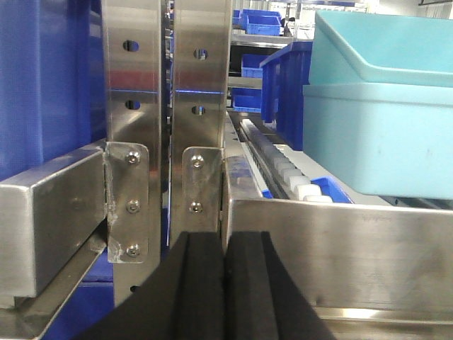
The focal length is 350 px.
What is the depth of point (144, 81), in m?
0.292
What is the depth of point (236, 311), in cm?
7.8
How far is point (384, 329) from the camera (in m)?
0.240
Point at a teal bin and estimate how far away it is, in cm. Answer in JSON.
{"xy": [420, 61], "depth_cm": 50.0}
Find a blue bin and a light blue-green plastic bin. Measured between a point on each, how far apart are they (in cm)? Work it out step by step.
Blue bin: pixel (287, 67), depth ≈ 62.6 cm
Light blue-green plastic bin: pixel (381, 136), depth ≈ 32.4 cm
Gap in the image plane ≈ 14.0 cm
Depth gap = 62.6 - 32.4 = 30.2 cm
Straight-line distance = √(gap in the image plane² + depth gap²) = √(14.0² + 30.2²) = 33.3 cm
